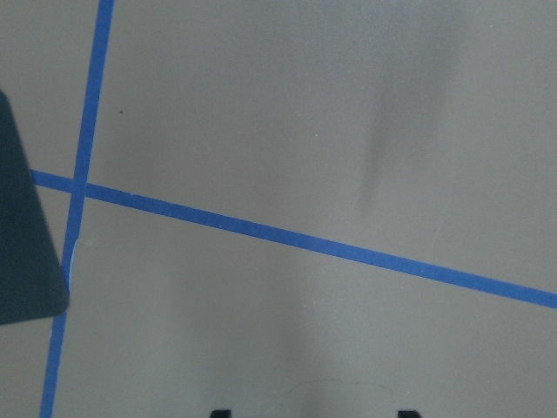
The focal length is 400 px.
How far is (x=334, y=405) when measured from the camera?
0.957 ft

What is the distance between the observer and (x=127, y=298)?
0.945 ft

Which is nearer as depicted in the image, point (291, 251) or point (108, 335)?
point (291, 251)

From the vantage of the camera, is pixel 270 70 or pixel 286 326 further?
pixel 286 326

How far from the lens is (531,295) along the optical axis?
26.8 cm

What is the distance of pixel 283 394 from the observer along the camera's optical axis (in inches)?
11.54

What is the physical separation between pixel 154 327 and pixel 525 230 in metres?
0.26

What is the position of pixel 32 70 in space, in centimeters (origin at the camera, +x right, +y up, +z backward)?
(-16.3, 9.1, -26.5)

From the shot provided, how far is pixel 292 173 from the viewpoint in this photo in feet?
0.87

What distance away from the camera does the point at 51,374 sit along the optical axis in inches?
11.93

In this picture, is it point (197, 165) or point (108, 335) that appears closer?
point (197, 165)

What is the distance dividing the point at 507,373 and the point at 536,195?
125 mm

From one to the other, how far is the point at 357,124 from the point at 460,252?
0.358 ft

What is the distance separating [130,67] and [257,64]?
82 mm

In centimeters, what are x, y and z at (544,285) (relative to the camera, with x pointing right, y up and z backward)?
(17.7, -5.2, -26.6)

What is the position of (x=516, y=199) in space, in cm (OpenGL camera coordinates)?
(15.3, 0.5, -25.8)

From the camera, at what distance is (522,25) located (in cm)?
24.0

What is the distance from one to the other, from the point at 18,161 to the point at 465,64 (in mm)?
300

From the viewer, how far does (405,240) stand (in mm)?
267

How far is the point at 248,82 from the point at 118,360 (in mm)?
221

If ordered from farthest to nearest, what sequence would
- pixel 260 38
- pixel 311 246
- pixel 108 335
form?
1. pixel 108 335
2. pixel 311 246
3. pixel 260 38

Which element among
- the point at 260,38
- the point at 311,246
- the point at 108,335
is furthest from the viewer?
the point at 108,335

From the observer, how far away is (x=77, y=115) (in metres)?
0.27
